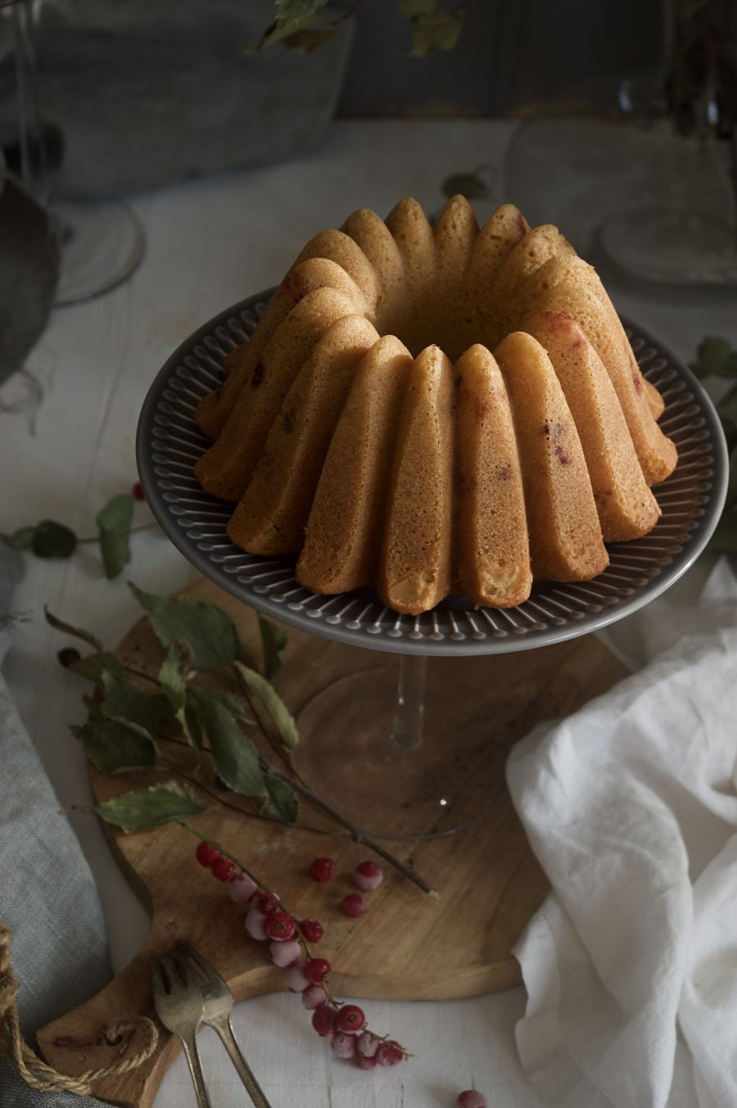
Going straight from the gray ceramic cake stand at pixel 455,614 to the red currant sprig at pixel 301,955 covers 7.9 inches.
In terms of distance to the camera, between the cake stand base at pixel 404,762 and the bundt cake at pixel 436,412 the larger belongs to the cake stand base.
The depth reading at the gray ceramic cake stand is 36.2 inches.
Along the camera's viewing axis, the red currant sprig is 39.2 inches out.
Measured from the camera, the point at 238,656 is 44.3 inches away.
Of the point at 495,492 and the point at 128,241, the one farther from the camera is the point at 128,241.
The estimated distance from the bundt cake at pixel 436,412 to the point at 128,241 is 24.9 inches.
